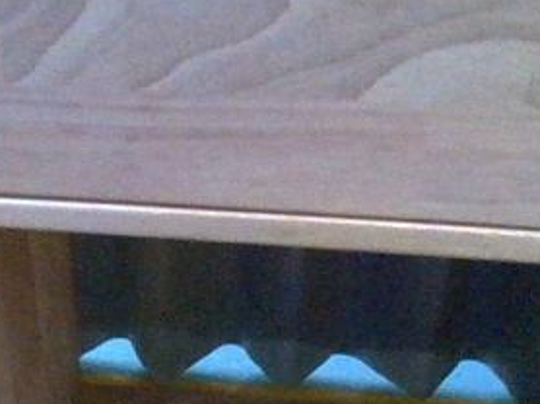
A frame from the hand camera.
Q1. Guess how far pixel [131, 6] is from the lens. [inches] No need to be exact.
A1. roughly 15 inches

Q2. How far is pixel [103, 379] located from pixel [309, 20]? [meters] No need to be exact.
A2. roughly 0.58 meters

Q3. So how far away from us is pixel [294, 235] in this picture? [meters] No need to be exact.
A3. roughly 0.42 meters

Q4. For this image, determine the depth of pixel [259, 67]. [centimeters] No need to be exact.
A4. roughly 39 centimeters

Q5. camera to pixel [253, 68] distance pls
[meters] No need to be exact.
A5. roughly 0.39 meters

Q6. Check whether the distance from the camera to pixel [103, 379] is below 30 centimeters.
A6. no

